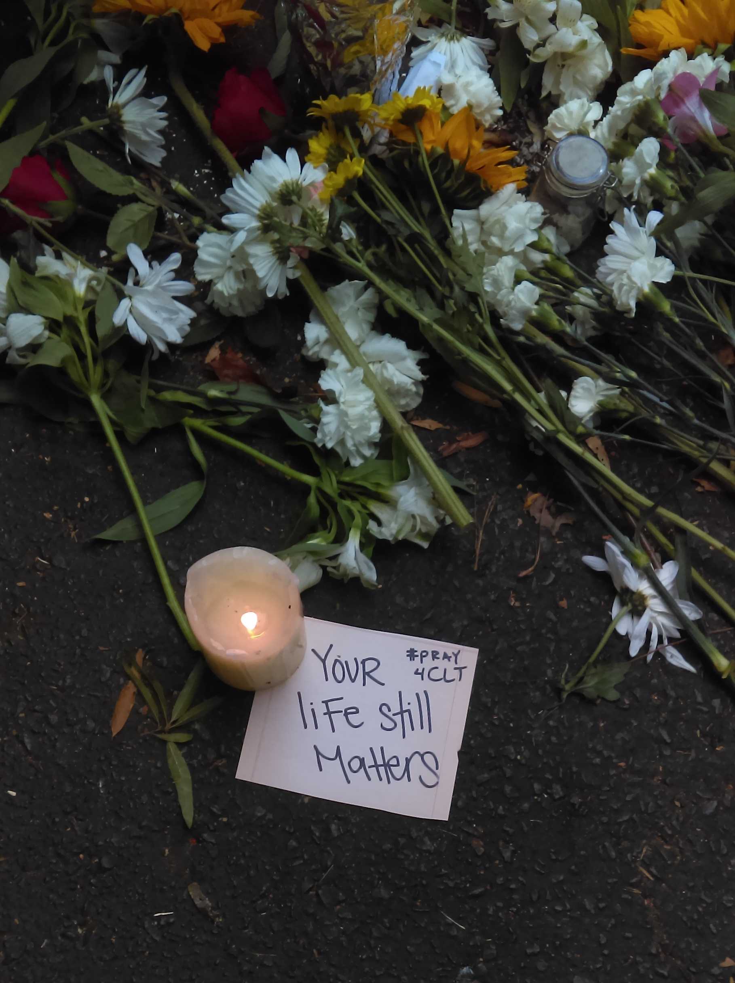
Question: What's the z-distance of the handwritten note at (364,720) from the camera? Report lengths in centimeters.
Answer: 70

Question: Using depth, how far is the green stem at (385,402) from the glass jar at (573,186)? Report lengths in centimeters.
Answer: 18

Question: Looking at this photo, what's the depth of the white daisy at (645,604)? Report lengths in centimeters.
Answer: 68

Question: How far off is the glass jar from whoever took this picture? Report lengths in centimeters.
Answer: 67

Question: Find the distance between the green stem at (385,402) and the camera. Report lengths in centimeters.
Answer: 67

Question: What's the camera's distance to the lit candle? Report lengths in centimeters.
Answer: 64

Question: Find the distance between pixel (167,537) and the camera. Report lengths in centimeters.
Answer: 71

